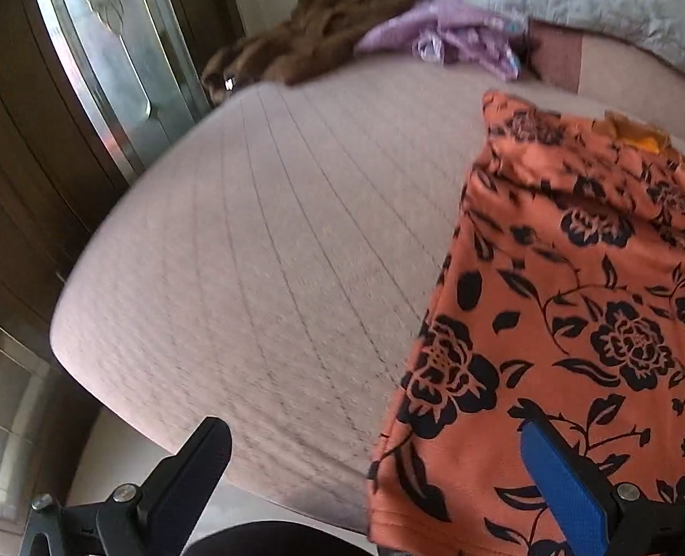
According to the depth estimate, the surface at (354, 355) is twenty centimetres from the camera.
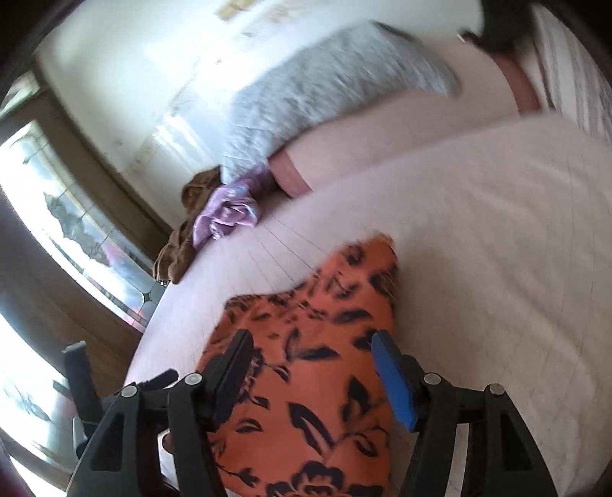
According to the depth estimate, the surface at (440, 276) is twenty-two centimetres from the camera.
